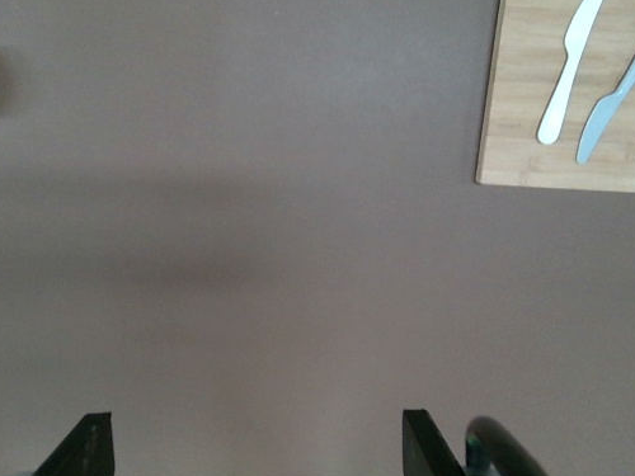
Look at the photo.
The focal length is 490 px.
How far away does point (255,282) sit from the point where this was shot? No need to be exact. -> around 60 cm
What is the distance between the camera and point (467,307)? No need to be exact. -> around 62 cm
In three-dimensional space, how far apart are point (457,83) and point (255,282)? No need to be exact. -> around 33 cm
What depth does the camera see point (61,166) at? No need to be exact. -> around 55 cm
